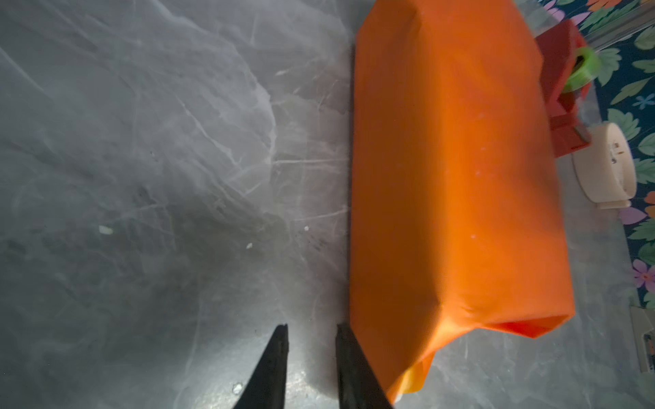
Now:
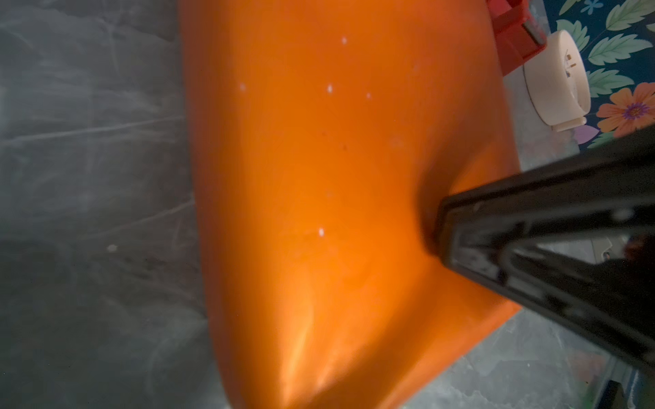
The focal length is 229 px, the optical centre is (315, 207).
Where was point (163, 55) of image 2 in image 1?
[339, 122]
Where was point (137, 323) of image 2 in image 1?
[312, 275]
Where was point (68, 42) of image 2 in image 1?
[301, 112]
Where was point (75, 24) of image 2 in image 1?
[305, 103]
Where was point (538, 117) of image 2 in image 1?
[583, 193]
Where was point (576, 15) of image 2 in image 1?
[628, 108]
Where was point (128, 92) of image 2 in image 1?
[322, 142]
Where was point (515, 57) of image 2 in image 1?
[565, 148]
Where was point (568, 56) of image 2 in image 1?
[616, 145]
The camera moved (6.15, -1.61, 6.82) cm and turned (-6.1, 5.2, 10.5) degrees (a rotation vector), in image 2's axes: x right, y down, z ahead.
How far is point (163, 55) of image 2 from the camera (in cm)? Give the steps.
Same point in image 1: (339, 122)
Lens distortion: small, but non-square pixels can throw off triangulation
Depth ~ 10.9 cm
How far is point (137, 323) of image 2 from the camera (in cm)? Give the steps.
Same point in image 1: (312, 275)
Lens distortion: small, but non-square pixels can throw off triangulation
Depth ~ 9.2 cm
